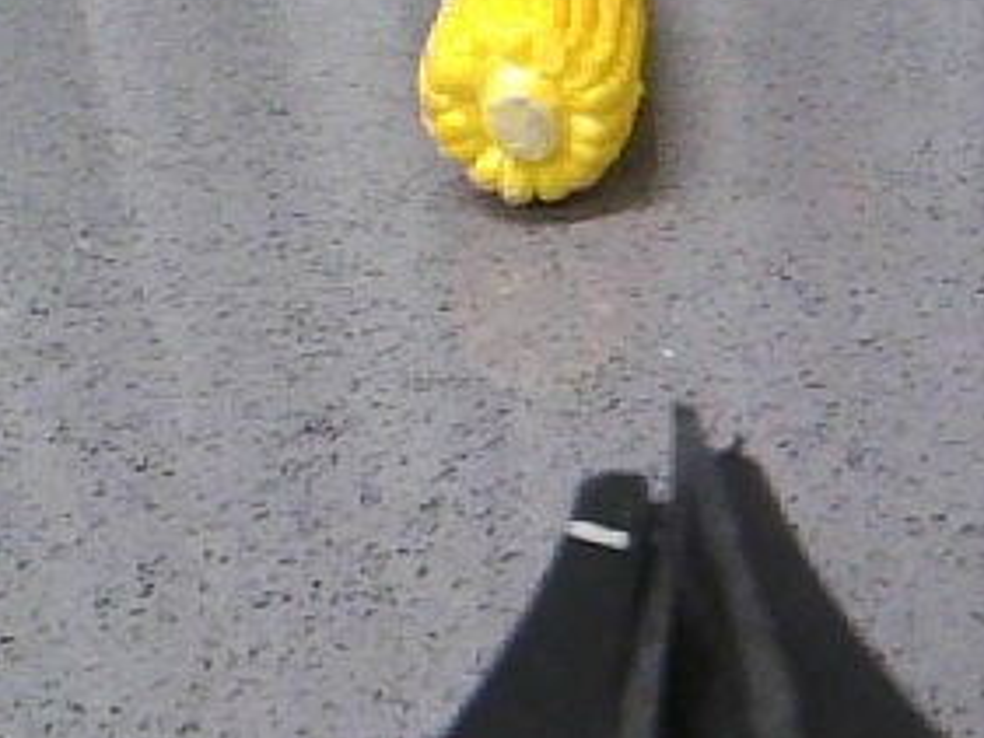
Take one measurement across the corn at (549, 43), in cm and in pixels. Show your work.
Real size ~ 5.1 cm
Edge pixels: (428, 43), (642, 43)
Size in pixels = 642 - 428 = 214 px
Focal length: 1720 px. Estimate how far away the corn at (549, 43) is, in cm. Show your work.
Distance = focal length * real size / size in pixels = 1720 * 5.1 / 214 = 41.0 cm
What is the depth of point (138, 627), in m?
0.269
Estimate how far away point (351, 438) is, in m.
0.314
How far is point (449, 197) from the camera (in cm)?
40.7
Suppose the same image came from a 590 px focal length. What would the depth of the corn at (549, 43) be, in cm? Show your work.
Distance = focal length * real size / size in pixels = 590 * 5.1 / 214 = 14.1 cm
